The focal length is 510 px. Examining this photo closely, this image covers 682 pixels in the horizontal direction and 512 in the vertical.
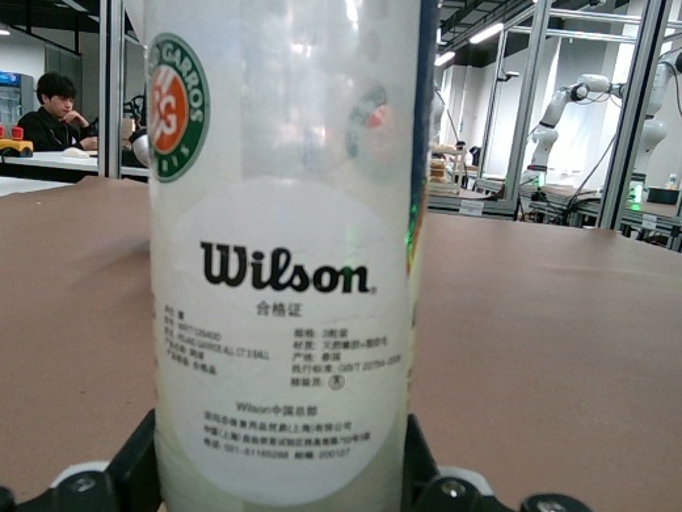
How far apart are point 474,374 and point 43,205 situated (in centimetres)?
70.3

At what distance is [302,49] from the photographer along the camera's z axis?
0.089 meters

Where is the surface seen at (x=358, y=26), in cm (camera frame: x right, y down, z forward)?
(0.3, -4.1, 9.1)

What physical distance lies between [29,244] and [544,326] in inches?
19.75

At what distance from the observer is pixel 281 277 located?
0.312 ft

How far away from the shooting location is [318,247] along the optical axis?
9.5 centimetres

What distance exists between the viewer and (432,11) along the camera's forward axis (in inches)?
3.95

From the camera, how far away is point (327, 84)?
9.1cm

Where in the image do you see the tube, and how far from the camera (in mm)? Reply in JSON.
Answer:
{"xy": [282, 269], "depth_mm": 95}

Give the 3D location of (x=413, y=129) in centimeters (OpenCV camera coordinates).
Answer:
(1.4, -2.5, 10.1)

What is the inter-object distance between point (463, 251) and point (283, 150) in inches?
27.44

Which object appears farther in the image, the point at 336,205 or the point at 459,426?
the point at 459,426

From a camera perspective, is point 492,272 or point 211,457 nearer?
point 211,457

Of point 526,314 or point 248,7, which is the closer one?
point 248,7

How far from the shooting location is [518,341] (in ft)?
1.265

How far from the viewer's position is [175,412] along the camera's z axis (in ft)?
0.353

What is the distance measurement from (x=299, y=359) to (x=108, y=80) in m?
1.204

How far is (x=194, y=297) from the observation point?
0.324ft
